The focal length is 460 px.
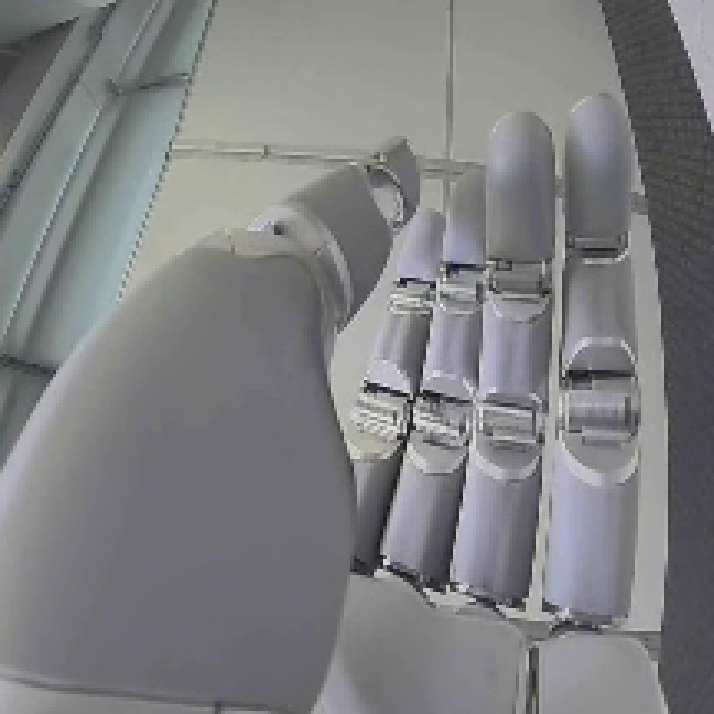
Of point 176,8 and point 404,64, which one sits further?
point 176,8

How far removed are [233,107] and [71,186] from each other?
0.94 meters

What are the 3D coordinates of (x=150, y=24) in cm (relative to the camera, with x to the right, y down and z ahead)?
(-98.9, -131.4, 180.6)

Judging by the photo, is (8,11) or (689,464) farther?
(8,11)

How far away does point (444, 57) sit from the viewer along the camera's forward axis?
114.9cm

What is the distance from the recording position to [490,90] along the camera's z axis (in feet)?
3.66

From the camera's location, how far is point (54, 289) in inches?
57.78

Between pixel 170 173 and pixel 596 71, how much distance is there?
1.25 metres

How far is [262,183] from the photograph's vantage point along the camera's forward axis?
3.636 feet

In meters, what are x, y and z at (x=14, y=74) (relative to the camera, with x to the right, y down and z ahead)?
(-1.431, -0.956, 1.384)

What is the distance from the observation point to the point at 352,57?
46.35 inches

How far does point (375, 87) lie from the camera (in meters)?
1.15

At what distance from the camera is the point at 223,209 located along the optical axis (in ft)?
3.61

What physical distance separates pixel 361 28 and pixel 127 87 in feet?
3.93

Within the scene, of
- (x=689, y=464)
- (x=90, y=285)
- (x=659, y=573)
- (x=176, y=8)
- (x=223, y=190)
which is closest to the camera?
(x=689, y=464)

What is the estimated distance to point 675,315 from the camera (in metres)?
0.34

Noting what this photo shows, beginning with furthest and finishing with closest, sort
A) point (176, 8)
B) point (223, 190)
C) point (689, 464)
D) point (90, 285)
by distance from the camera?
point (176, 8) > point (90, 285) > point (223, 190) > point (689, 464)

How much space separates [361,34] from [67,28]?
4.255 feet

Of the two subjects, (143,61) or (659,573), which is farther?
(143,61)

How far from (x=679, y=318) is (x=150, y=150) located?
177.2cm

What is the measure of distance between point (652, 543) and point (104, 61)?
2411 millimetres

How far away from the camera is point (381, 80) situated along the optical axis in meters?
1.15

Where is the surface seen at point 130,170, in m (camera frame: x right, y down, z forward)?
(-0.891, -0.593, 1.565)
